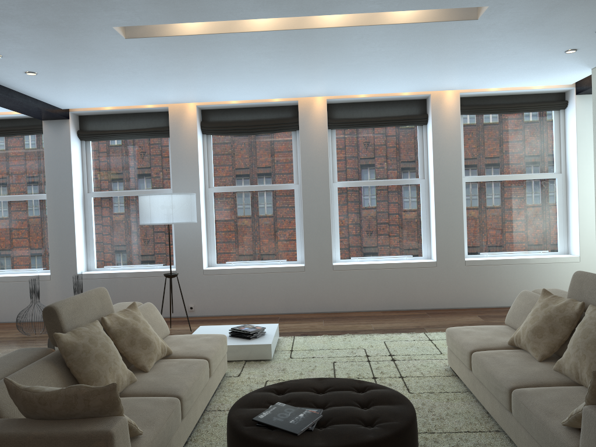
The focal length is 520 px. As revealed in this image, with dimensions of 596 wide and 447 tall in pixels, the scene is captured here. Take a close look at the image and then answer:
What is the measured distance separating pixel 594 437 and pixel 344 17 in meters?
3.56

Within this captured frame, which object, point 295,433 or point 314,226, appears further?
point 314,226

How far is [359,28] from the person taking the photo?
4.43 metres

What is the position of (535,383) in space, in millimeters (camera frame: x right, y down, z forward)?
(1404, 945, 3055)

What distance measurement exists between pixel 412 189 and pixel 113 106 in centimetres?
445

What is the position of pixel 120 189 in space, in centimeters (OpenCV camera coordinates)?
(-267, -51, 775)

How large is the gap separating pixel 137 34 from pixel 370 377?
355 centimetres

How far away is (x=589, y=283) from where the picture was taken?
3.48 metres

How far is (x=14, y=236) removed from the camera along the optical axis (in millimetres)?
7793

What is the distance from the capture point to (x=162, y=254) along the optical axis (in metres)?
7.71

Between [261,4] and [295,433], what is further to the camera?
[261,4]

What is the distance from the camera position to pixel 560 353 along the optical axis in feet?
11.4

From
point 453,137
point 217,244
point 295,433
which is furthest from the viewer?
point 217,244

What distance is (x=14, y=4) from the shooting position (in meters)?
3.66

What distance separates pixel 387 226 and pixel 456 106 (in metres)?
1.93

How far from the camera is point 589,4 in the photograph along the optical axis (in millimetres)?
4092

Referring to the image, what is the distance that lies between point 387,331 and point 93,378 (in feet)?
12.6

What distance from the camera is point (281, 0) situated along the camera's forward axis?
12.4ft

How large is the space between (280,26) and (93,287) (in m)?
4.87

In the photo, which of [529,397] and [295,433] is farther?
[529,397]

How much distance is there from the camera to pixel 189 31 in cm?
442

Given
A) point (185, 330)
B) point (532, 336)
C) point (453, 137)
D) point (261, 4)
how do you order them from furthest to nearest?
point (453, 137), point (185, 330), point (261, 4), point (532, 336)

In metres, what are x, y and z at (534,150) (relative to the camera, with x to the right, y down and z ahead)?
(3.42, -1.06, 7.48)
